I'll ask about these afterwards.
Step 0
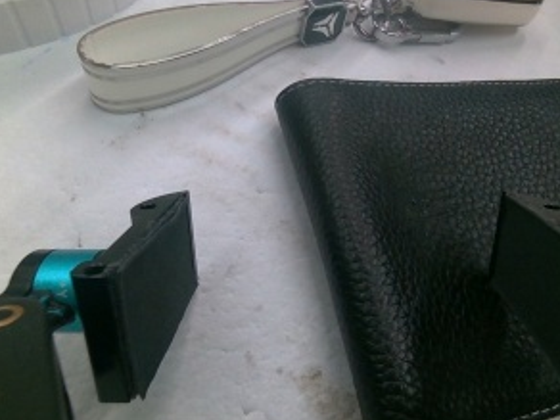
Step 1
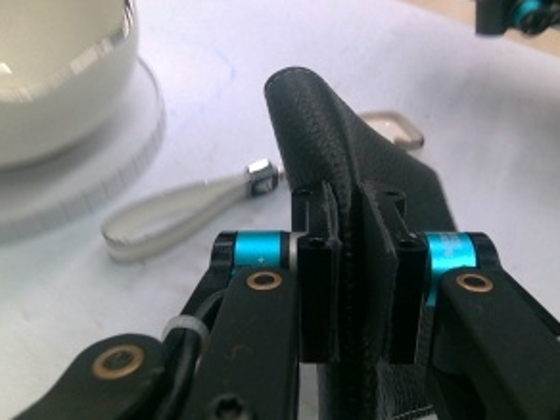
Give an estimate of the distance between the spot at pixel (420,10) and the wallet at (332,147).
34.4 cm
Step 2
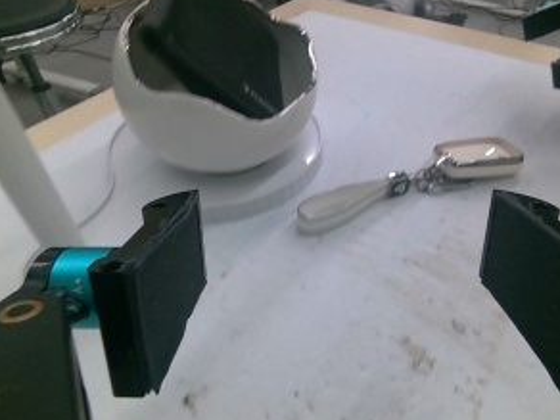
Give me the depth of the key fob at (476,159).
29.7 cm
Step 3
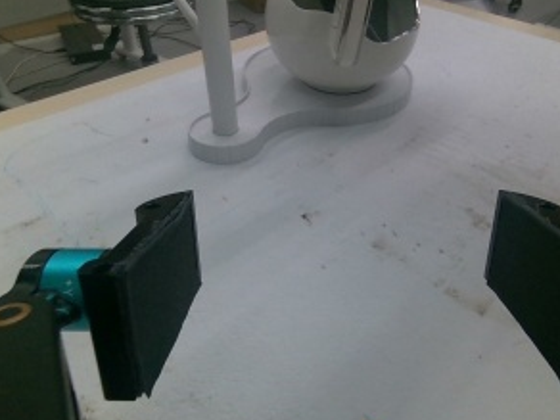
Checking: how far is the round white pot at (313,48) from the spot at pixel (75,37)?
212.4 cm
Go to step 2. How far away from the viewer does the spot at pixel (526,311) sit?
8.7 cm
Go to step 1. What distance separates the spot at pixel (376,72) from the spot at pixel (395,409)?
26.3 cm
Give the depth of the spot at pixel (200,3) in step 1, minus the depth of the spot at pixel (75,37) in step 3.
-171.3 cm
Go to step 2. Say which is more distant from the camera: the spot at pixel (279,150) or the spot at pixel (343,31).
The spot at pixel (343,31)
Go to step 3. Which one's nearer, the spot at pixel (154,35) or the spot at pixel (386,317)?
The spot at pixel (386,317)
